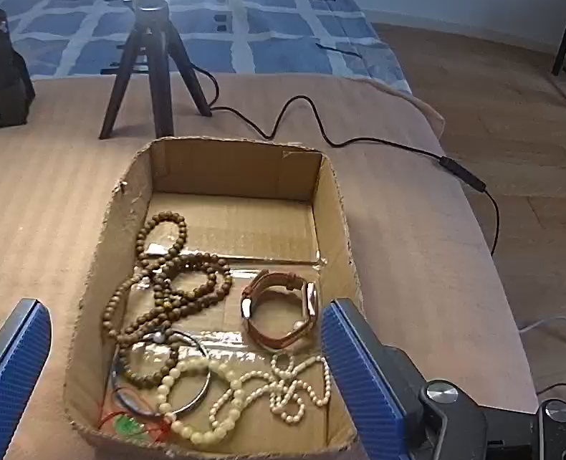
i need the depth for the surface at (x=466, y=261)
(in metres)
0.412 metres.
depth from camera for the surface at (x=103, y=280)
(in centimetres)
29.0 centimetres.
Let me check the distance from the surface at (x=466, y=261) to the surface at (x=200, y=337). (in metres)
0.264 metres.
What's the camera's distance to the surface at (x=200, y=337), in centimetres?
31.8 centimetres.
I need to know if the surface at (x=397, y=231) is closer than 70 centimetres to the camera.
Yes.
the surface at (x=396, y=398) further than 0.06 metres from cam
Yes.
